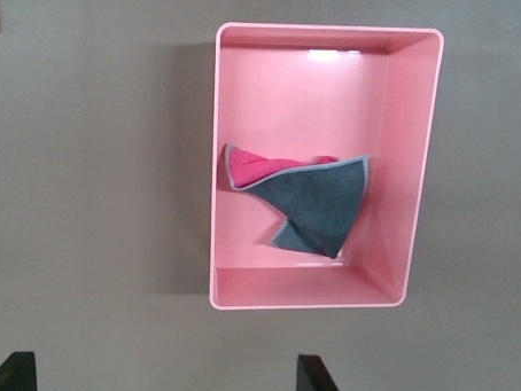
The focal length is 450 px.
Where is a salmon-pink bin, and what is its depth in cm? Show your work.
Position in the image: (305, 92)
Opposite edges: (213, 165), (424, 171)
Apparent size = √((424 − 213)² + (171 − 165)²) = 211 px
Actual size ≈ 25.1 cm
Distance = focal length × actual size / apparent size = 450 × 25.1 / 211 = 53.5 cm
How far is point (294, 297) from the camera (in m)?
0.548
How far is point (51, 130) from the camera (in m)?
0.555
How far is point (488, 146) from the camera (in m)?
0.596
